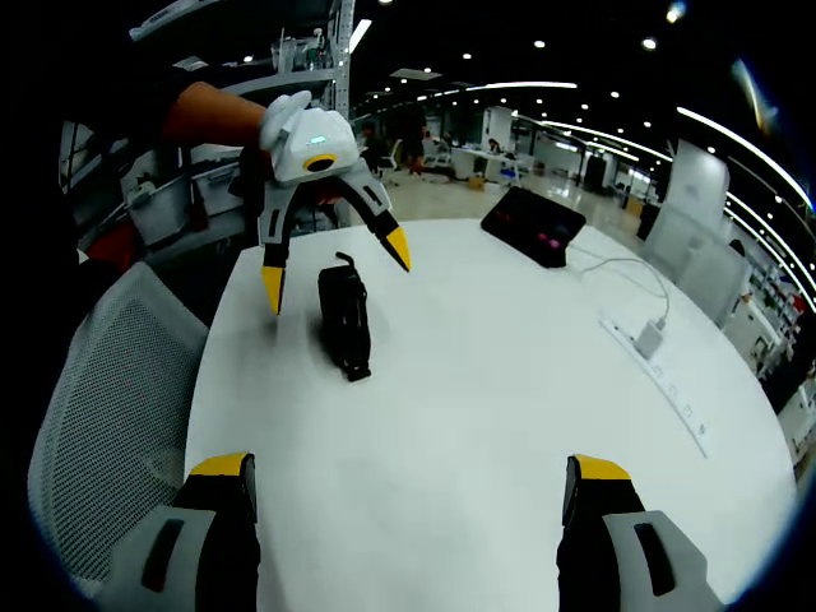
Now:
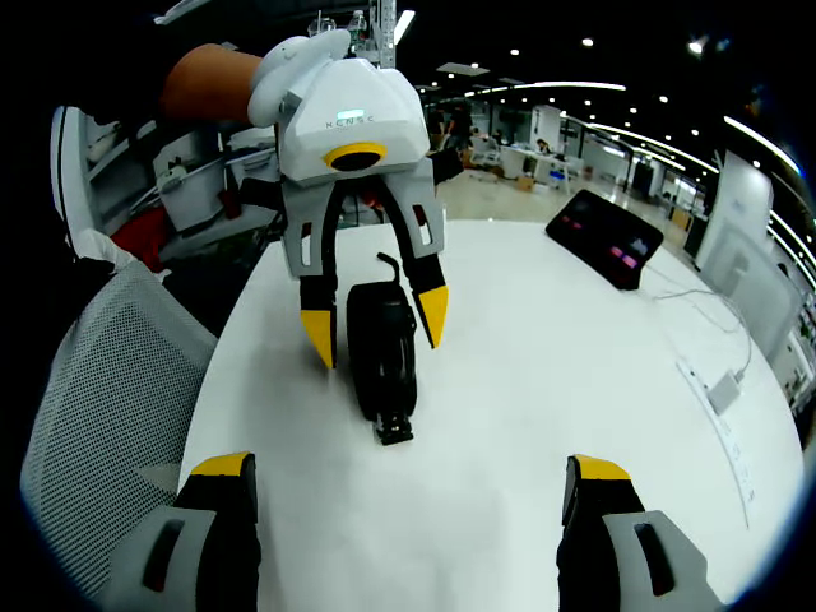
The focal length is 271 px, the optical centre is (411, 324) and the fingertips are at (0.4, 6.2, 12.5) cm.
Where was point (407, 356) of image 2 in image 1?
[361, 313]
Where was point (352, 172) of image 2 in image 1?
[317, 173]
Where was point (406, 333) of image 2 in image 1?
[360, 297]
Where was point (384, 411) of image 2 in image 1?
[348, 353]
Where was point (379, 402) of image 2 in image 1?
[344, 347]
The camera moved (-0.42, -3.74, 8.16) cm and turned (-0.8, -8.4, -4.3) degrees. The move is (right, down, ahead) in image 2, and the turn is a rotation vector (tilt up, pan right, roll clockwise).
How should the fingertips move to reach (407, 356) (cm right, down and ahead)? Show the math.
In image 1: (361, 313)
Lens distortion: small
Corrected for the turn = (361, 313) rotated by (0.8, 8.4, 4.3) degrees = (402, 307)
Parallax in y = 307 - 356 = -49 px
Pixels from centre = 307 - 324 = -17 px
Depth = (focal length · move down - pixels from centre · move ahead) / parallax = (271 · (-3.74) - (-17) · 8.16) / (-49) = (-1013.54 - (-138.72)) / (-49) = -874.82 / (-49) = 17.9 cm
Right of the camera = (x - centre x) · depth / focal length = (407 - 411) · 17.9 / 271 = -0.3 cm
Down from the camera = (y - centre y) · depth / focal length = (356 - 324) · 17.9 / 271 = 2.1 cm
Offset = (right, down, depth) - fingertips = (-0.3, 2.1, 17.9) - (0.4, 6.2, 12.5) = (-0.7, -4.1, 5.4) cm
If I closed now, would that point be between the fingertips? no
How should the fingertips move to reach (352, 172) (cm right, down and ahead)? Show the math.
In image 1: (317, 173)
Lens distortion: too large to triangulate
Estimated depth ≈ 13.6 cm
Right of the camera ≈ -3.4 cm
Down from the camera ≈ -8.7 cm
Offset = (right, down, depth) - fingertips = (-3.4, -8.7, 13.6) - (0.4, 6.2, 12.5) = (-3.8, -14.9, 1.1) cm
If I closed now, would that point be between the fingertips? no
